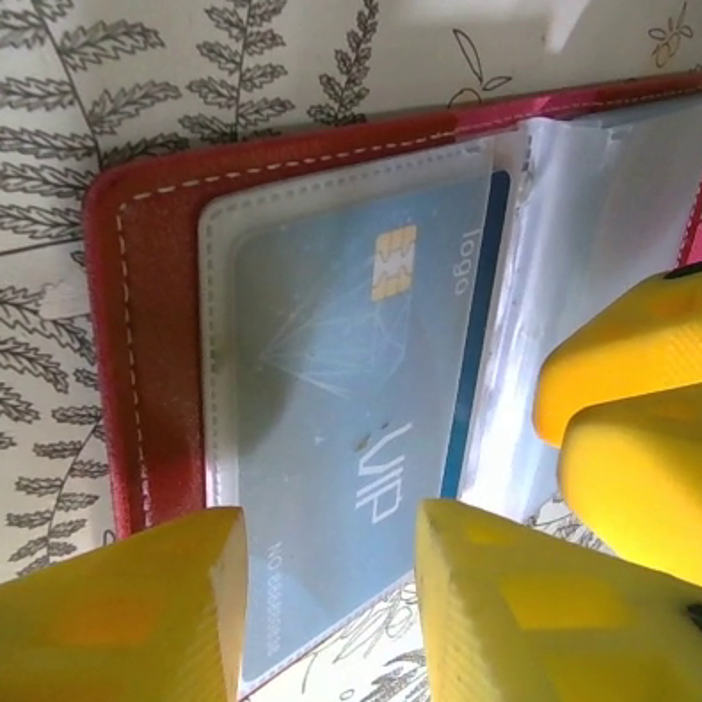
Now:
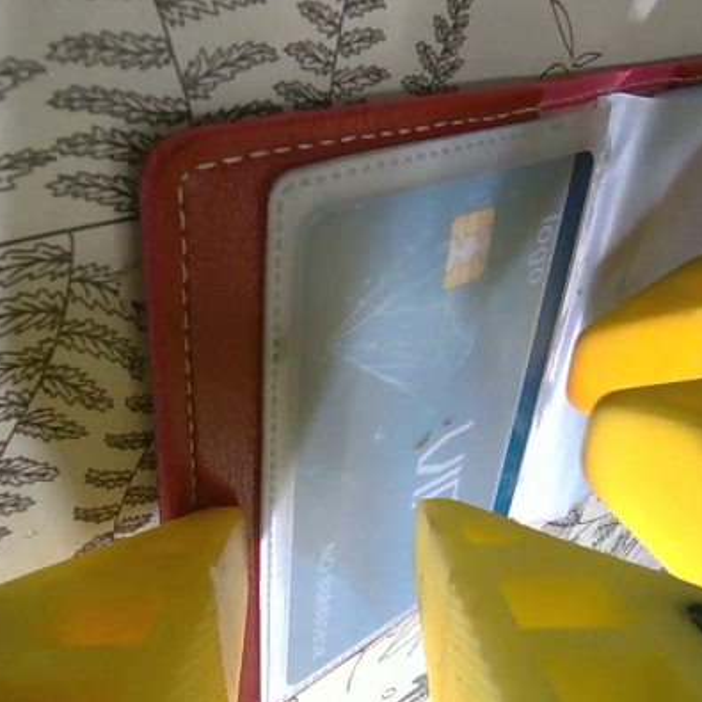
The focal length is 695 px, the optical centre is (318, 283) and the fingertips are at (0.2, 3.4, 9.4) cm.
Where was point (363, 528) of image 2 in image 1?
[309, 527]
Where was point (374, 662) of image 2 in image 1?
[329, 662]
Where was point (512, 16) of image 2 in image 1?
[417, 47]
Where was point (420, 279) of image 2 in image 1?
[348, 292]
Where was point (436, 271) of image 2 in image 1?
[363, 284]
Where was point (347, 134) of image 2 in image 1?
[272, 162]
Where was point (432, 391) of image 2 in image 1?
[368, 396]
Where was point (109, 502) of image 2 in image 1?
[41, 508]
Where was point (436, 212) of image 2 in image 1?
[359, 230]
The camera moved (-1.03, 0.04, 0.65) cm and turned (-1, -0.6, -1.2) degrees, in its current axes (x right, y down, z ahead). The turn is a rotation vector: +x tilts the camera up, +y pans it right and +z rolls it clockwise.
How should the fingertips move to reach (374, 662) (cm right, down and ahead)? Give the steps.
Same point in image 1: (329, 662)
Lens distortion: small
Corrected for the turn = (329, 662) rotated by (1, 0.6, 1.2) degrees = (328, 647)
Shift in x = 328 - 374 = -46 px
Pixels from centre = 328 - 318 = 10 px
Depth = (focal length × move right - pixels from centre × move ahead) / shift = (695 × (-1.03) - 10 × 0.65) / (-46) = (-715.85 - 6.5) / (-46) = -722.35 / (-46) = 15.7 cm
Right of the camera = (x - centre x) × depth / focal length = (374 - 318) × 15.7 / 695 = 1.3 cm
Down from the camera = (y - centre y) × depth / focal length = (662 - 283) × 15.7 / 695 = 8.6 cm
Offset = (right, down, depth) - fingertips = (1.3, 8.6, 15.7) - (0.2, 3.4, 9.4) = (1.1, 5.2, 6.3) cm
Between the fingers? no
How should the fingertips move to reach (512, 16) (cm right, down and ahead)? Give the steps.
Same point in image 1: (417, 47)
Lens distortion: small
Corrected for the turn = (417, 47) rotated by (1, 0.6, 1.2) degrees = (430, 35)
Shift in x = 430 - 512 = -82 px
Pixels from centre = 430 - 318 = 112 px
Depth = (focal length × move right - pixels from centre × move ahead) / shift = (695 × (-1.03) - 112 × 0.65) / (-82) = (-715.85 - 72.8) / (-82) = -788.65 / (-82) = 9.6 cm
Right of the camera = (x - centre x) × depth / focal length = (512 - 318) × 9.6 / 695 = 2.7 cm
Down from the camera = (y - centre y) × depth / focal length = (16 - 283) × 9.6 / 695 = -3.7 cm
Offset = (right, down, depth) - fingertips = (2.7, -3.7, 9.6) - (0.2, 3.4, 9.4) = (2.5, -7.1, 0.2) cm
Between the fingers? no
